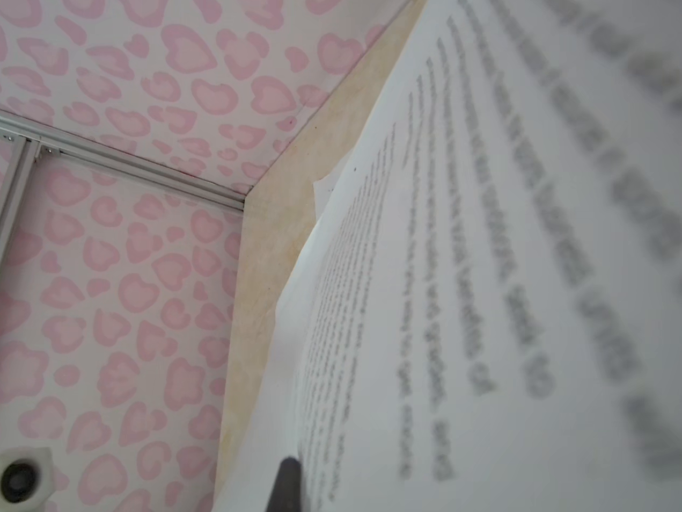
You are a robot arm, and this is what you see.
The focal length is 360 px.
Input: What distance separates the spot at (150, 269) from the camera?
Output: 26.3 inches
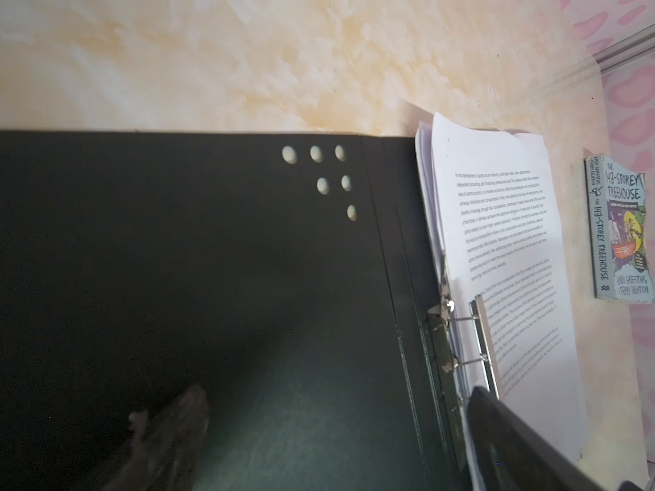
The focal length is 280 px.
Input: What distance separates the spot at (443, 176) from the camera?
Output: 7.4 inches
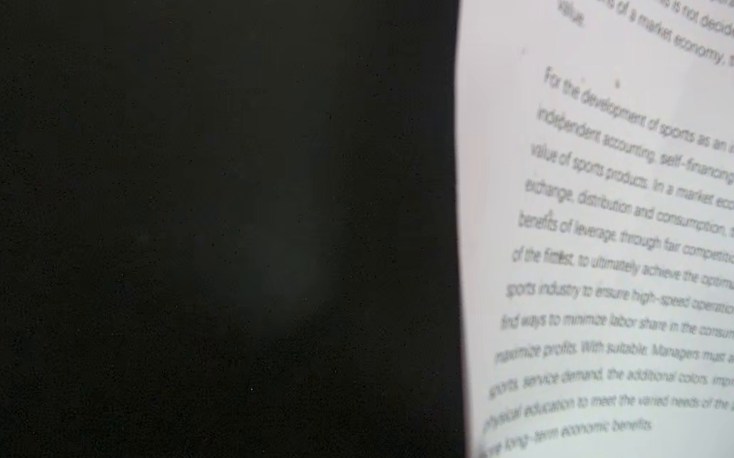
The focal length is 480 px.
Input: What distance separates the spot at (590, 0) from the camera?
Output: 3.4 inches
